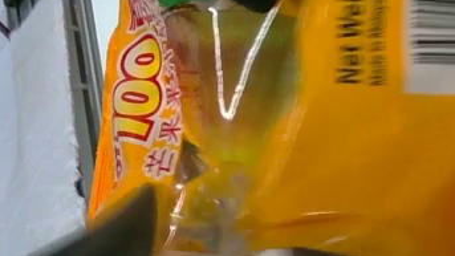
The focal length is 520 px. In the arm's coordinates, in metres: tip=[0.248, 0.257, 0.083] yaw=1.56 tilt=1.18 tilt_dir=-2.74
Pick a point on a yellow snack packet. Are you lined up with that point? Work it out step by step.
Yellow snack packet: pixel (354, 121)
Where the gripper would land if it went straight down: (222, 199)
Offset right in the picture ≈ 0.056 m
Offset up in the picture ≈ 0.015 m
Picture right, in the arm's axes = (cos(yaw), sin(yaw)) = (cos(1.56), sin(1.56)) = (0.011, 1.000)
Picture up, in the arm's axes = (-sin(yaw), cos(yaw)) = (-1.000, 0.011)
Move = offset right * picture right + offset up * picture up = 0.056 * (0.011, 1.000) + 0.015 * (-1.000, 0.011) = (-0.014, 0.056) m
Goal = tip + move = (0.248, 0.257) + (-0.014, 0.056) = (0.234, 0.313) m
Distance to move = sqrt((-0.014)^2 + 0.056^2) = 0.058 m
Lined up (within 0.02 m)? 0.058 >= 0.02, so no
